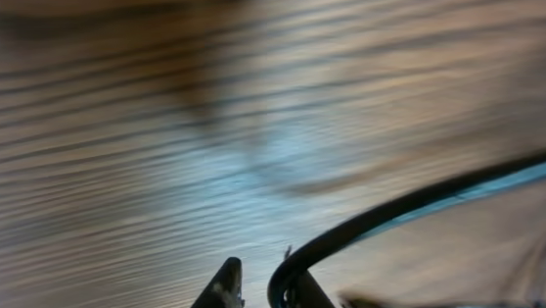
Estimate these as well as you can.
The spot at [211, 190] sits 5 inches from the camera.
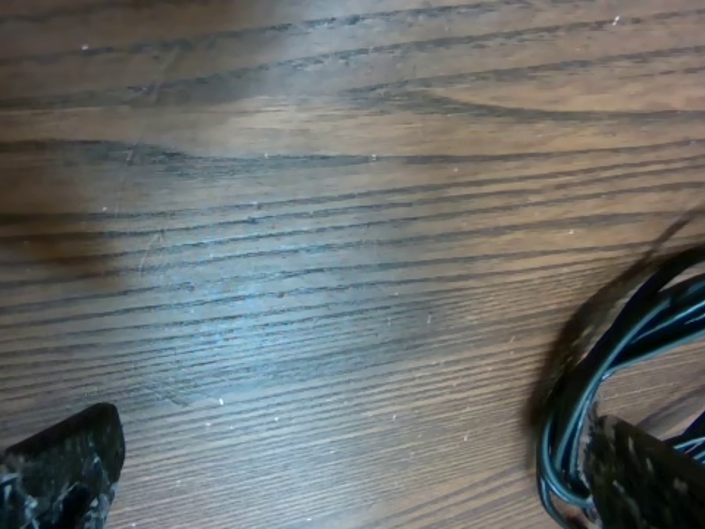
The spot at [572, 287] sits 6 inches from the camera.
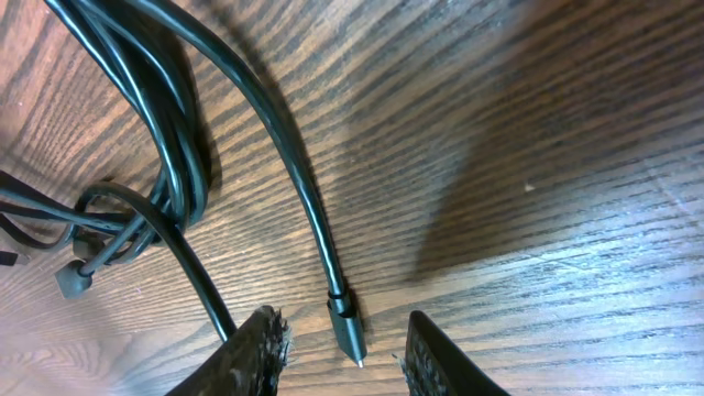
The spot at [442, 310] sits 4 inches from the camera.
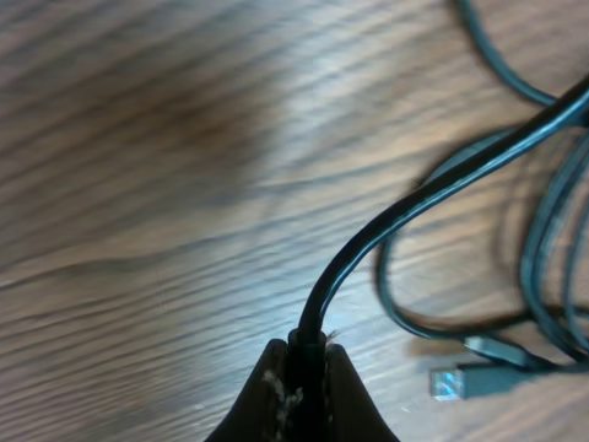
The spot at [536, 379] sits 8 inches from the camera.
